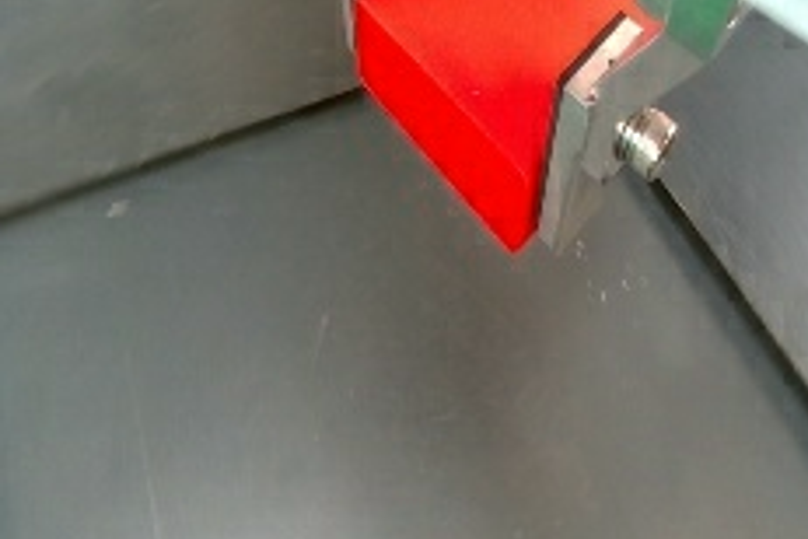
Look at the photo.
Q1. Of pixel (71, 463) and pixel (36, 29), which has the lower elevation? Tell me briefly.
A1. Of pixel (71, 463) and pixel (36, 29), pixel (71, 463) is lower.

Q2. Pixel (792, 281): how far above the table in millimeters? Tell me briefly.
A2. Pixel (792, 281) is 23 millimeters above the table.

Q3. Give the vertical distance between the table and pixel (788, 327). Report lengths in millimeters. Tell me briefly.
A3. Pixel (788, 327) is 16 millimeters above the table.

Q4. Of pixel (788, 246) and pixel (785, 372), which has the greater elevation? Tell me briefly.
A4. The one that's higher is pixel (788, 246).

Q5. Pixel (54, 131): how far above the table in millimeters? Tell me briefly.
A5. Relative to the table, the height of pixel (54, 131) is 22 millimeters.

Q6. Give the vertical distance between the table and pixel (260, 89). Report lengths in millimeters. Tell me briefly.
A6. Relative to the table, the height of pixel (260, 89) is 16 millimeters.

